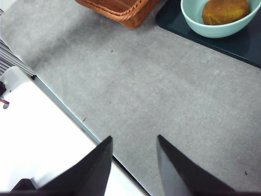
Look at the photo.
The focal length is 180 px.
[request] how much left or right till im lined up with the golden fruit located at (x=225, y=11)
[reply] Right 5.6 inches
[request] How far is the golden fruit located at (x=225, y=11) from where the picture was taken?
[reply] Around 11.4 inches
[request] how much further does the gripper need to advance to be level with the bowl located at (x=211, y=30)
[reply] Around 7.7 inches
